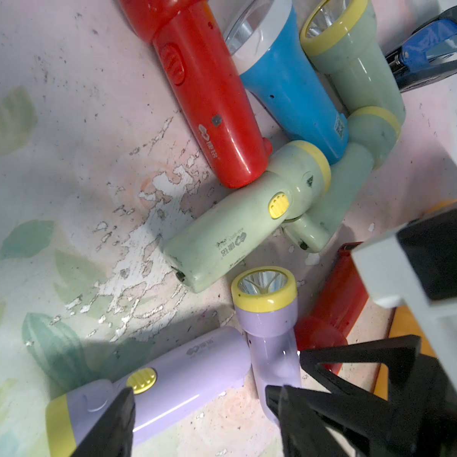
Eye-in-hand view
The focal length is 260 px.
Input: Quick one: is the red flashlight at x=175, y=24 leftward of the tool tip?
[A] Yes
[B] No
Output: A
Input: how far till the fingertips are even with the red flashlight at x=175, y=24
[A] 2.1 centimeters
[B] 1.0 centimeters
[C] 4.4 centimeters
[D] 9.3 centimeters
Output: D
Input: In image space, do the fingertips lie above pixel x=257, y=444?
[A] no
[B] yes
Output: B
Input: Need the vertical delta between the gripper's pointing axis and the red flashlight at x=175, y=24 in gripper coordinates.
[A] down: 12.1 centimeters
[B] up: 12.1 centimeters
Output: B
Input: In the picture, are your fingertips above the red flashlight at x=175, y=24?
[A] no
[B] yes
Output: A
